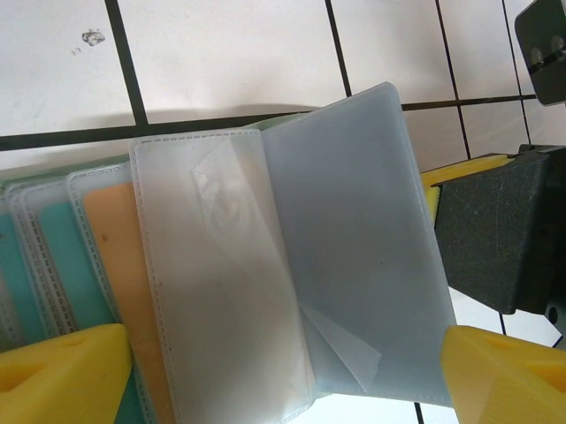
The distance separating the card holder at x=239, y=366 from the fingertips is 2.1 cm.
